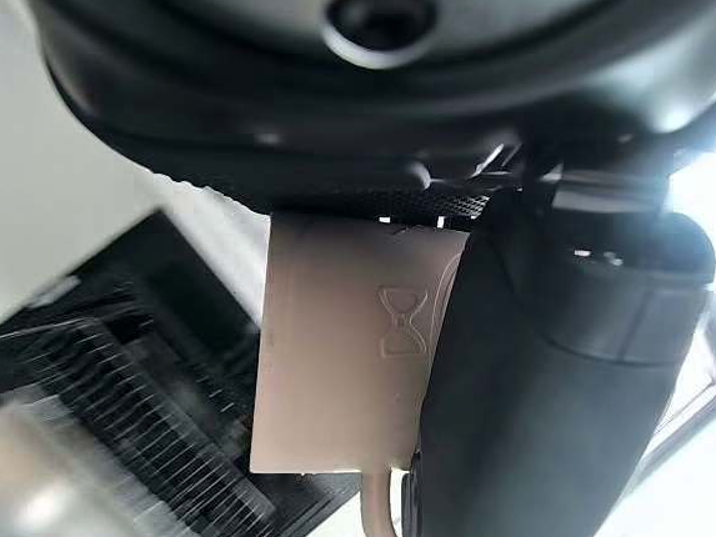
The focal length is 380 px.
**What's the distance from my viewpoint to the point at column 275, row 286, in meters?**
around 0.091 m

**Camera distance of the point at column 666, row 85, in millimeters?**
around 43 mm

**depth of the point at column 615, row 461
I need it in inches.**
around 2.3 in

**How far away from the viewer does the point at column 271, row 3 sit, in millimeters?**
around 42 mm

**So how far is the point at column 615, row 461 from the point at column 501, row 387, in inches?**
around 0.9 in

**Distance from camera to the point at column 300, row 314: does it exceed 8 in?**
no

